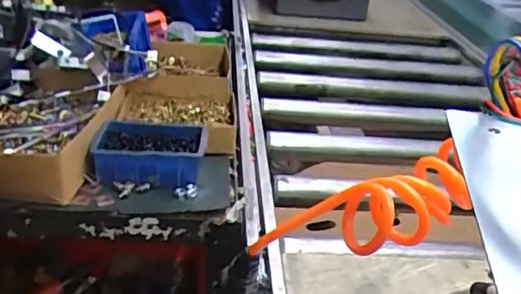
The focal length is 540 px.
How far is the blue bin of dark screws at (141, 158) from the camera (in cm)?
71.2
